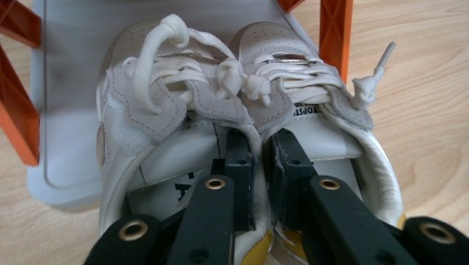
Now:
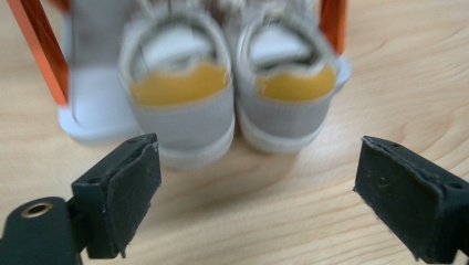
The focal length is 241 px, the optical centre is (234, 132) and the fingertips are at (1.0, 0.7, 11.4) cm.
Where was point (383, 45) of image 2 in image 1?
[385, 72]
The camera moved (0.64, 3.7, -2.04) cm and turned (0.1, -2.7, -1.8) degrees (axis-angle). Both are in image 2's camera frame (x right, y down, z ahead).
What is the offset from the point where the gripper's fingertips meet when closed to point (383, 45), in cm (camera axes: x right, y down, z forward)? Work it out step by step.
Match in image 1: (385, 72)
Lens distortion: small
Corrected for the turn = (385, 72) rotated by (-0.1, 2.7, 1.8) degrees = (403, 76)
Shift in y = 76 - 45 = 31 px
Pixels from centre = 76 - 132 = -56 px
Depth = (focal length * move down - pixels from centre * move ahead) / shift = (241 * 3.7 - (-56) * (-2.04)) / 31 = (891.7 - 114.24) / 31 = 777.46 / 31 = 25.1 cm
Right of the camera: about 15.7 cm
Down from the camera: about -9.2 cm
Offset = (right, down, depth) - fingertips = (15.7, -9.2, 25.1) - (1.0, 0.7, 11.4) = (14.7, -9.9, 13.7) cm
If I closed now, would that point be between the fingertips? no
